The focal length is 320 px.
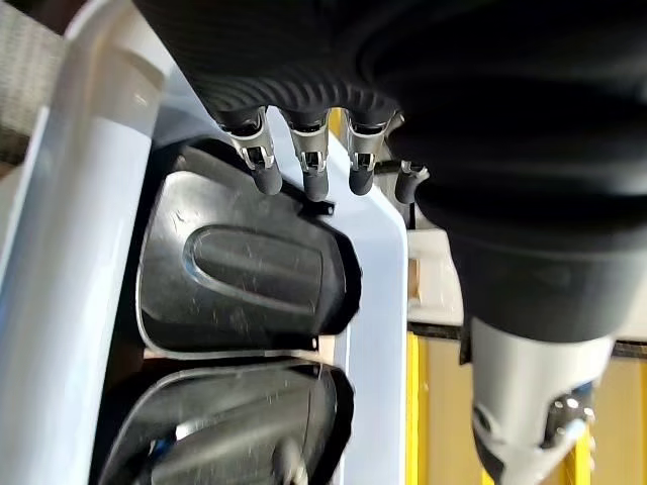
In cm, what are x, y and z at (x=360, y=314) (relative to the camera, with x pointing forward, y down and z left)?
(42.4, 7.3, -3.9)

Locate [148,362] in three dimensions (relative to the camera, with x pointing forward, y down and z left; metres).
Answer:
(0.227, 0.073, 0.131)

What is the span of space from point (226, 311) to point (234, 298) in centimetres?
1.4

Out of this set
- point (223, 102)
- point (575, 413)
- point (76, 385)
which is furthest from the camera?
point (76, 385)

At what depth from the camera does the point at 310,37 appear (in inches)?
2.37

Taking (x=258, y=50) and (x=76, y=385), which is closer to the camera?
(x=258, y=50)

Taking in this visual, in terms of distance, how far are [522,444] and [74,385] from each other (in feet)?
0.46

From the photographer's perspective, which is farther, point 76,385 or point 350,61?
point 76,385

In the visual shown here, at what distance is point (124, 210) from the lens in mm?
134

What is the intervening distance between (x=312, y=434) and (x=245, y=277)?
0.22 m

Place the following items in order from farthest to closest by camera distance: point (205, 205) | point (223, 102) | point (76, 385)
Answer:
1. point (205, 205)
2. point (76, 385)
3. point (223, 102)

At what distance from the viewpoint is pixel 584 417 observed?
0.06 metres

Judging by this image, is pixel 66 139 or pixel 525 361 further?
pixel 66 139

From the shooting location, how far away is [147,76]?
14.6 centimetres

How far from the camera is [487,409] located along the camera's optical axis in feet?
0.23

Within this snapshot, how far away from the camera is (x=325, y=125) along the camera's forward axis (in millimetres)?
140

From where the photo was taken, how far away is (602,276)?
50 millimetres

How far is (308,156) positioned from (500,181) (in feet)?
0.38

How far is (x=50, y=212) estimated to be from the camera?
4.67 inches

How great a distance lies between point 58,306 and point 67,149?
6.1cm

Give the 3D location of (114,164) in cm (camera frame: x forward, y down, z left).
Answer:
(13.1, -4.0, 8.9)

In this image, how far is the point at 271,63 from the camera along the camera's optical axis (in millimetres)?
70

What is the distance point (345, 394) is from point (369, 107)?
0.39m
